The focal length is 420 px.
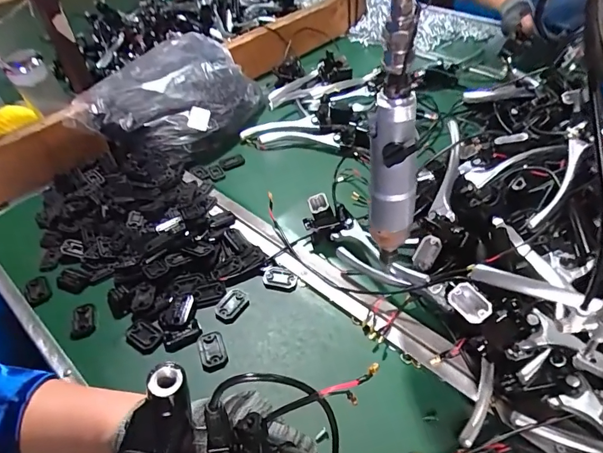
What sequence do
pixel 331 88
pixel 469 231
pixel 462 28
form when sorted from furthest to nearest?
pixel 462 28, pixel 331 88, pixel 469 231

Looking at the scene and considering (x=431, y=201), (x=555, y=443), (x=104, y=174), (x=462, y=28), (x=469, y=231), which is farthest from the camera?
(x=462, y=28)

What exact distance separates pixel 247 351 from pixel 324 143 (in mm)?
392

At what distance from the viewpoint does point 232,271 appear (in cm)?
53.5

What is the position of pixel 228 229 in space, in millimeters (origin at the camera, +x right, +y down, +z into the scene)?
(-100, 5, 575)

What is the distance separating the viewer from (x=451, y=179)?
0.53m

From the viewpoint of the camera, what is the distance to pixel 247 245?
0.56m

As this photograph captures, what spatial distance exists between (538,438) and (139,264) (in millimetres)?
475

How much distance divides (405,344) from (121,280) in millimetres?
351

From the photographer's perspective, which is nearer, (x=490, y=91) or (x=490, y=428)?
(x=490, y=428)

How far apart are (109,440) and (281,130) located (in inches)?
22.24

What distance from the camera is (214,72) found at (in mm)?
735

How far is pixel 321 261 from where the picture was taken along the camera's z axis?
21.50 inches

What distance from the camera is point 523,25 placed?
881mm

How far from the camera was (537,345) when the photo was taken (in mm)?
375

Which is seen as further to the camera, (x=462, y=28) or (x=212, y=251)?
(x=462, y=28)

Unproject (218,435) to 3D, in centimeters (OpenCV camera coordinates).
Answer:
(-4.2, 10.4, 21.1)

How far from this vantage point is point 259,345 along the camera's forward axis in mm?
469

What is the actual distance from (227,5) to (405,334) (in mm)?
967

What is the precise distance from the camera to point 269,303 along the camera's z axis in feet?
1.67

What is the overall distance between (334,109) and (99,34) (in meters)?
0.80

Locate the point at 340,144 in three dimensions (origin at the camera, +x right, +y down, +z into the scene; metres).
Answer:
(0.065, -0.138, 0.710)

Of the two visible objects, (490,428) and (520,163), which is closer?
(490,428)
